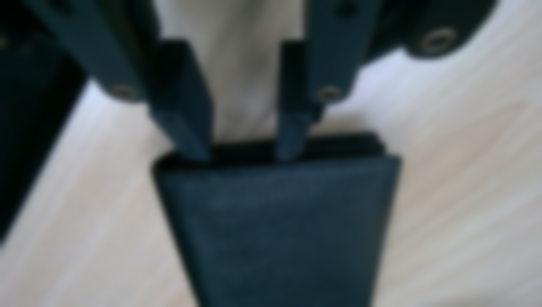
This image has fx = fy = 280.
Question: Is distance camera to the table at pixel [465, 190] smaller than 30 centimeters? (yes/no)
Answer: yes

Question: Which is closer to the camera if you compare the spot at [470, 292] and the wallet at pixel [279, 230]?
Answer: the wallet at pixel [279, 230]

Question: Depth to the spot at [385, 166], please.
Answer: 9.6 centimeters

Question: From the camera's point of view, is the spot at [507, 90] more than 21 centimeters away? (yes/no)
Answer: no

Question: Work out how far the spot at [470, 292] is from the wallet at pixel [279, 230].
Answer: 15.8 centimeters

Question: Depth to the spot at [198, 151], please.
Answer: 8.9 centimeters

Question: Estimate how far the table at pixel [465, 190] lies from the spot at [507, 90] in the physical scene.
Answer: 5.1 centimeters

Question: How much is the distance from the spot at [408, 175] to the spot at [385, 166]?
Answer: 4.4 centimeters

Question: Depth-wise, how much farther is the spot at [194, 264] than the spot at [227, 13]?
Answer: 3.0 centimeters

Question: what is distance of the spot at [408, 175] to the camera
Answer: 13.1 centimeters

